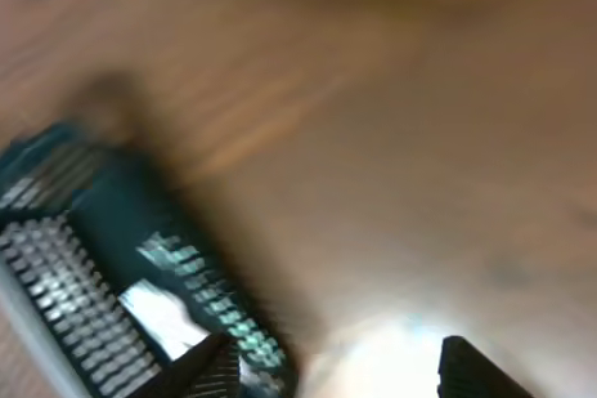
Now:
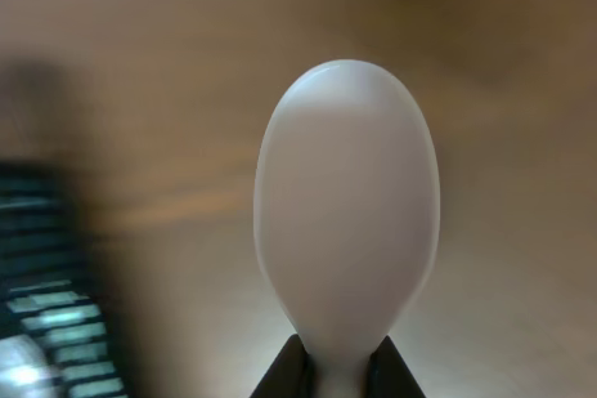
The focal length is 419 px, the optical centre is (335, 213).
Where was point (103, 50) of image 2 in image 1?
[155, 47]
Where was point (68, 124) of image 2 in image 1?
[143, 110]
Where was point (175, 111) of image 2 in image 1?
[219, 73]
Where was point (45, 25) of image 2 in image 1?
[108, 43]
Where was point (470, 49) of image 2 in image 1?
out of view
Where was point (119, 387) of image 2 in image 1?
[232, 295]
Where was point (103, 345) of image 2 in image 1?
[212, 267]
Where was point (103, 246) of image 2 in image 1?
[192, 193]
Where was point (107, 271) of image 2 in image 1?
[200, 211]
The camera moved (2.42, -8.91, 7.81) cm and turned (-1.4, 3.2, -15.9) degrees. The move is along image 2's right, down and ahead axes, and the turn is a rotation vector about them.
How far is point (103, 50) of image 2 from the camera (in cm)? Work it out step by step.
Match in image 1: (155, 47)
Lens distortion: small
Without the rotation = (155, 47) rotated by (1.4, -3.2, 15.9) degrees = (181, -17)
Parallax in x = 181 - 103 = 78 px
Pixels from centre = 181 - 335 = -154 px
Depth = (focal length * move right - pixels from centre * move ahead) / parallax = (419 * 2.42 - (-154) * 7.81) / 78 = (1013.98 - (-1202.74)) / 78 = 2216.72 / 78 = 28.4 cm
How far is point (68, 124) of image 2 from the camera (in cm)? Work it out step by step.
Match in image 1: (143, 110)
Lens distortion: small
Without the rotation = (143, 110) rotated by (1.4, -3.2, 15.9) degrees = (151, 43)
Parallax in x = 151 - 68 = 83 px
Pixels from centre = 151 - 335 = -184 px
Depth = (focal length * move right - pixels from centre * move ahead) / parallax = (419 * 2.42 - (-184) * 7.81) / 83 = (1013.98 - (-1437.04)) / 83 = 2451.02 / 83 = 29.5 cm
